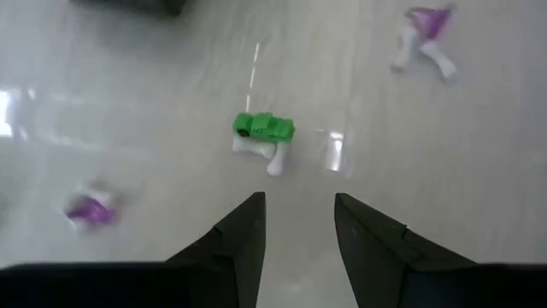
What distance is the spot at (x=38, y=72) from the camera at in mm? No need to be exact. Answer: 177 mm.
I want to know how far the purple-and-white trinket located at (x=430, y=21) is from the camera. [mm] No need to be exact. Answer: 163 mm.
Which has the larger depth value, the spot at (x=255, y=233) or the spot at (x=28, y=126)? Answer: The spot at (x=28, y=126).
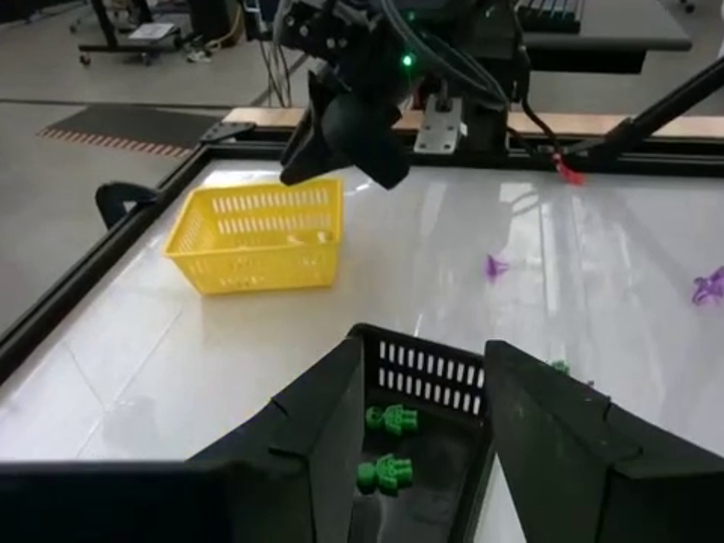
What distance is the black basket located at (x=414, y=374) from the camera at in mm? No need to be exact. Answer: 332 mm.
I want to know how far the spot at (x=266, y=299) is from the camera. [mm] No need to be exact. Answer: 445 mm.
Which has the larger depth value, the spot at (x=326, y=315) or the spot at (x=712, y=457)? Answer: The spot at (x=326, y=315).
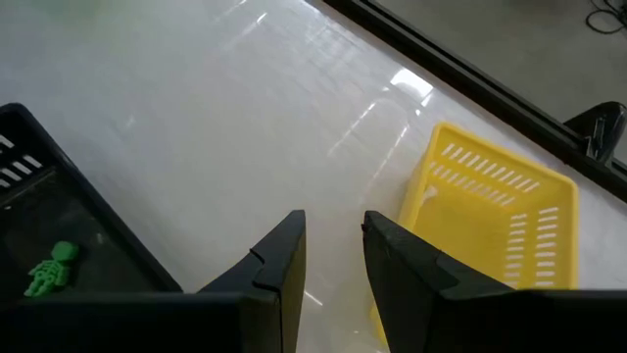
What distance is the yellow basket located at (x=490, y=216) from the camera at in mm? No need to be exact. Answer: 264 mm.
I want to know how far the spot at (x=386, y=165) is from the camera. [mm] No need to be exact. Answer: 272 mm.
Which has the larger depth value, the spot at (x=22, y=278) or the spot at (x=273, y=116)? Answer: The spot at (x=273, y=116).
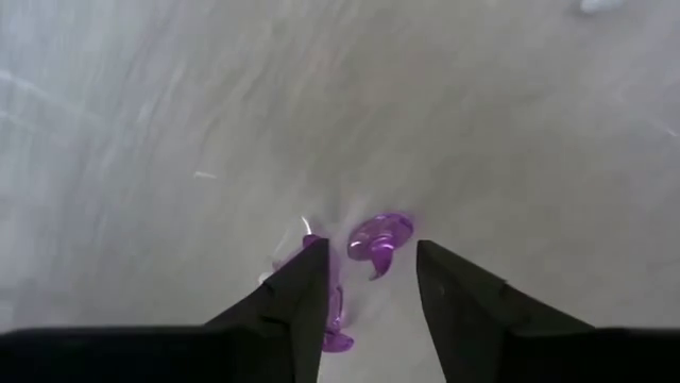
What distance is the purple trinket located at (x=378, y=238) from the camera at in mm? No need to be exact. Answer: 120 mm.
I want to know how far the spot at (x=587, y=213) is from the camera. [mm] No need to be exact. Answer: 113 mm.
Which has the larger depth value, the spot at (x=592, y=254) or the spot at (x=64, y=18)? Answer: The spot at (x=592, y=254).
